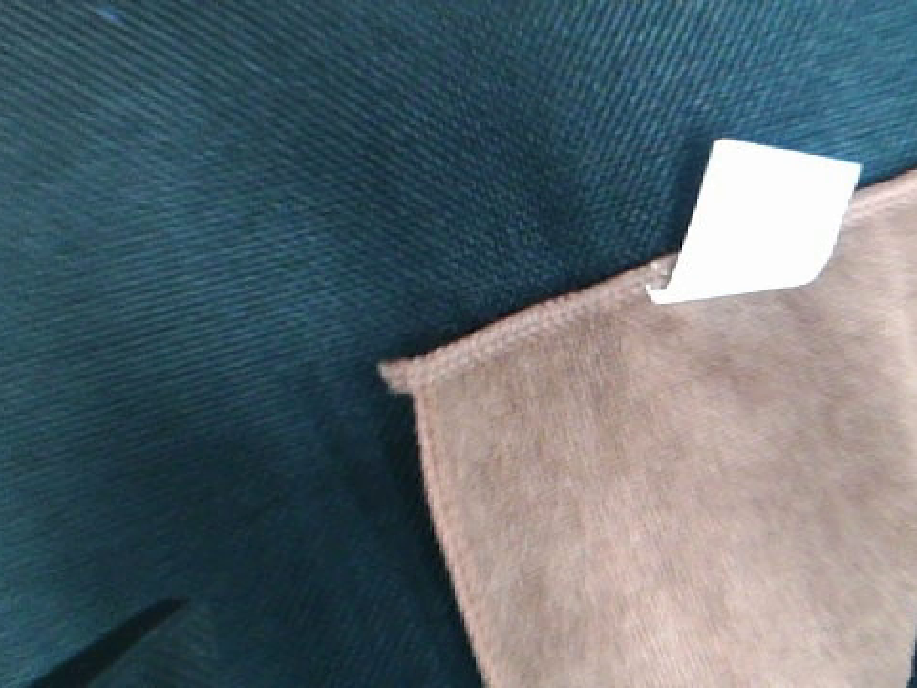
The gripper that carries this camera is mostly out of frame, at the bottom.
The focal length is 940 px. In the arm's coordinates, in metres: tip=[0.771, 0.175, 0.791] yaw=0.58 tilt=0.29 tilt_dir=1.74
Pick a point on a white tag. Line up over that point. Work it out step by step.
White tag: pixel (770, 205)
Going straight down, the gripper lands at: (523, 555)
Error right in the image ≈ 0.043 m
Error up in the image ≈ 0.065 m
Image right, in the arm's axes = (cos(yaw), sin(yaw)) = (cos(0.58), sin(0.58)) = (0.836, 0.548)
Image up, in the arm's axes = (-sin(yaw), cos(yaw)) = (-0.548, 0.836)
Move = error right × image right + error up × image up = 0.043 × (0.836, 0.548) + 0.065 × (-0.548, 0.836) = (0.000, 0.078) m
New position = tip + move = (0.771, 0.175) + (0.000, 0.078) = (0.771, 0.253) m
Length of the move = √(0.000² + 0.078²) = 0.078 m
Lined up before moving (within 0.02 m)? 0.078 ≥ 0.02, so no
